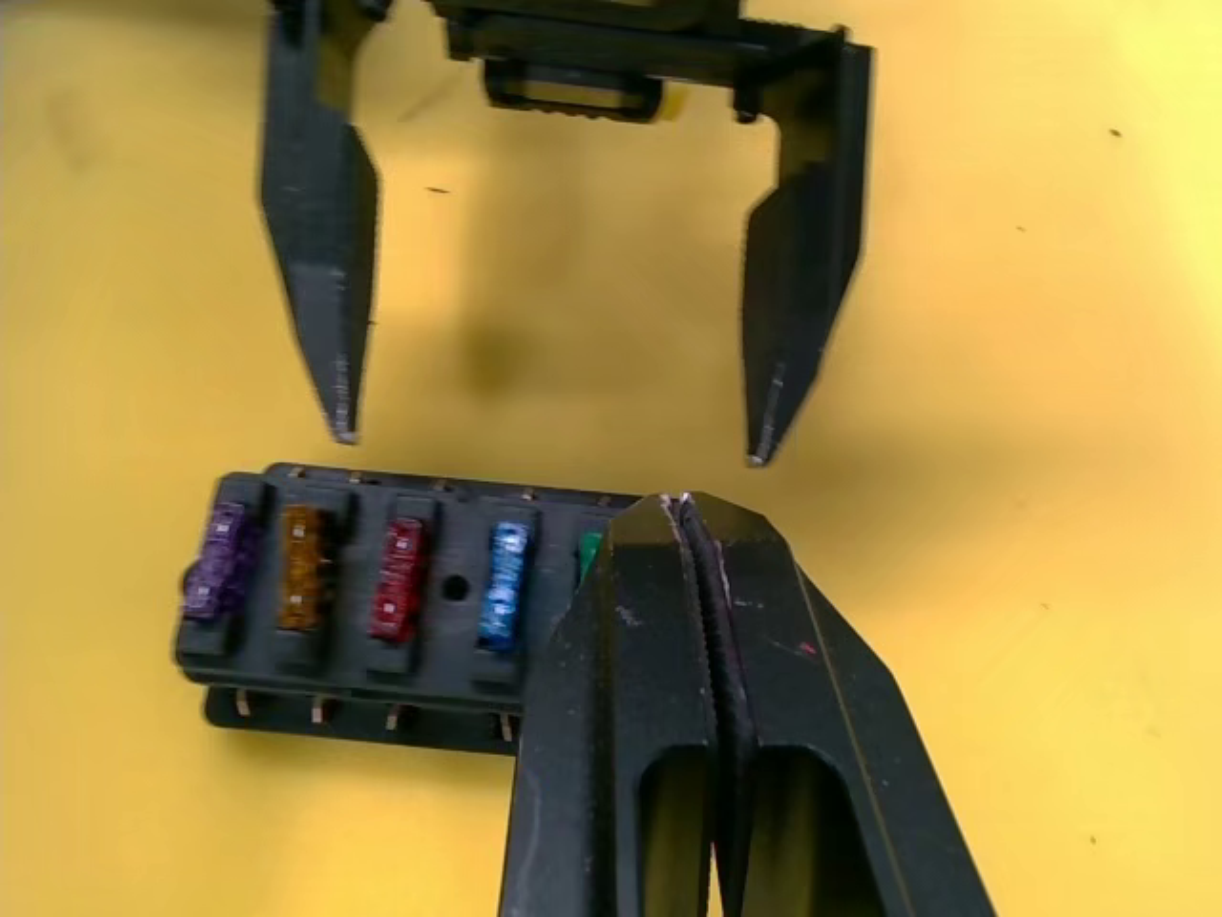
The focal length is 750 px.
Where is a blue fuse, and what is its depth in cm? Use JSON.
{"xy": [510, 535], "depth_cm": 13.3}
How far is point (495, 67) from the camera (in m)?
0.14
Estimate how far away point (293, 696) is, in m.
0.14
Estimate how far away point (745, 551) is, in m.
0.08
